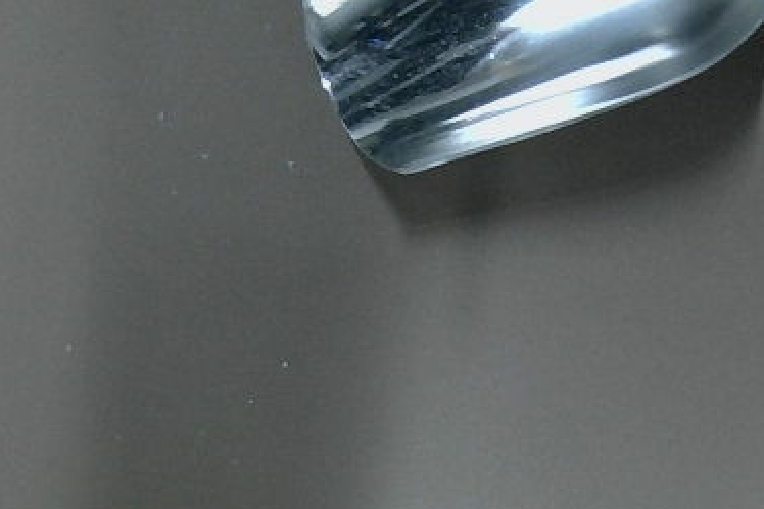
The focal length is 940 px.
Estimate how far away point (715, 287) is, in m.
0.292
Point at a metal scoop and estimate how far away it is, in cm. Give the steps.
Location: (485, 15)
Opposite edges: (307, 27), (756, 27)
Size in pixels = 756 − 307 = 449 px
Physical size ≈ 13.0 cm
Depth = focal length × physical size ÷ size in pixels = 940 × 13.0 ÷ 449 = 27.2 cm
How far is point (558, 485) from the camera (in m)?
0.299
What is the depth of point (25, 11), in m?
0.300
